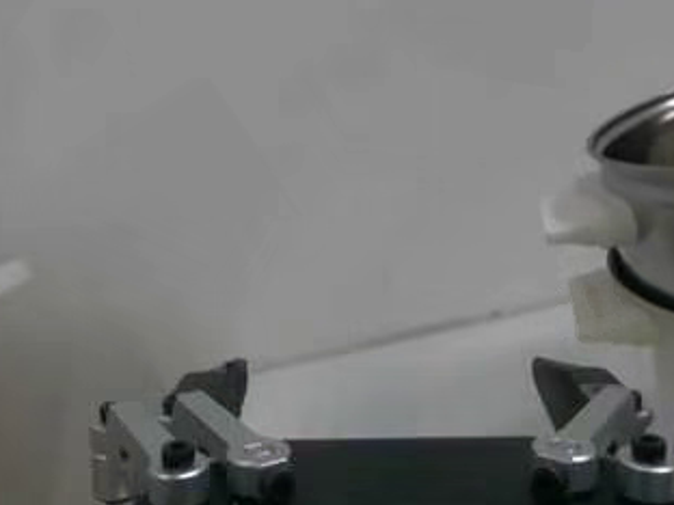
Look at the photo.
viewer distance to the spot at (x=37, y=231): 79.5 centimeters.
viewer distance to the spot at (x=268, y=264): 77.5 centimeters.
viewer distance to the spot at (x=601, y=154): 36.4 centimeters.
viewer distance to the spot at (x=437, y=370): 68.6 centimeters.
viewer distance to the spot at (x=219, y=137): 73.9 centimeters.
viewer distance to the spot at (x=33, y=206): 78.6 centimeters.
